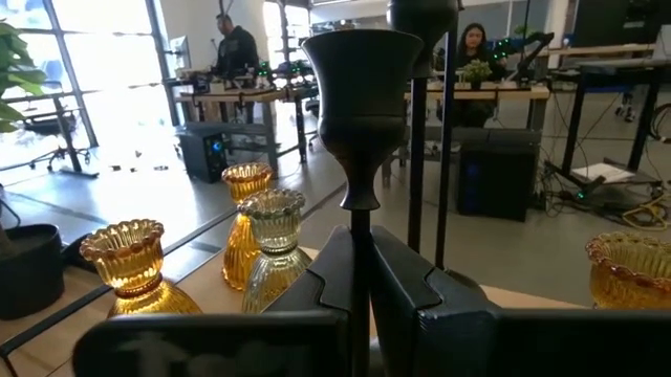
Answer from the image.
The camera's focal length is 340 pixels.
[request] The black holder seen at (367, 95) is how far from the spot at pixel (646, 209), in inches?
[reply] 122.3 in
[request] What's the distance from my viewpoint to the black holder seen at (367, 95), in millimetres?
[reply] 86 mm
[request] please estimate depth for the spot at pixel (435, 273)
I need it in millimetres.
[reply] 72 mm
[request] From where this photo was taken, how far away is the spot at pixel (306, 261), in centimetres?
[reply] 23.0 cm
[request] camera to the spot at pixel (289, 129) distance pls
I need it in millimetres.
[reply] 4088 mm
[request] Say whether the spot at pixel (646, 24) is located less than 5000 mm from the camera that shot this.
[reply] yes
